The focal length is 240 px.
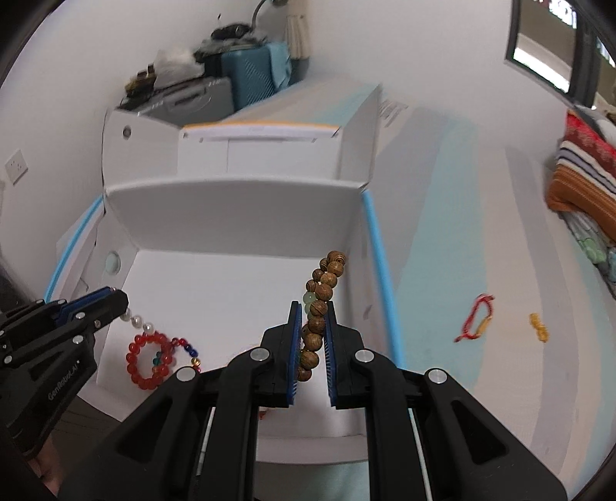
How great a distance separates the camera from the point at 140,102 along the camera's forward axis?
517 mm

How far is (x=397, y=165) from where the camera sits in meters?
0.530

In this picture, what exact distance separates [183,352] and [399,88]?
1243 mm

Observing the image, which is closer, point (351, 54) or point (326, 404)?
point (326, 404)

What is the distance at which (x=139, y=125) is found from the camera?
10.32 inches

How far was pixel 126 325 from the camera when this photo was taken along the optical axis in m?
0.228

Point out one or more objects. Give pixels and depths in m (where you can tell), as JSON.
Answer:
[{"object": "red string bracelet", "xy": [476, 318]}, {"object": "striped bed", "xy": [481, 231], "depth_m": 0.397}, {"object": "pearls", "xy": [136, 320]}, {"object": "red bead bracelet", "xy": [148, 361]}, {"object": "wooden bead bracelet", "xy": [320, 305]}]

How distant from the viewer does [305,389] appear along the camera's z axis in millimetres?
212

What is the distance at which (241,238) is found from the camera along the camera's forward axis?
0.289 m

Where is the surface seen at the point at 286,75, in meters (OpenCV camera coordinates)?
(-0.141, -0.873, 0.937)

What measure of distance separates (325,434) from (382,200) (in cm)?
38.5

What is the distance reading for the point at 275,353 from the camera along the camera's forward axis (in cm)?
7.9

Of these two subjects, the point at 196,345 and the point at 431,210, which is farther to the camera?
the point at 431,210

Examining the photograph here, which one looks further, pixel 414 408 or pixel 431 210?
pixel 431 210

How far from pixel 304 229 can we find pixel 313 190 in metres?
0.055

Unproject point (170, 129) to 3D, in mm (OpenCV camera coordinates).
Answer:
(-285, -241, 360)

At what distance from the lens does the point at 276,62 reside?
0.824 m

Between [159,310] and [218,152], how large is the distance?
32.2 cm
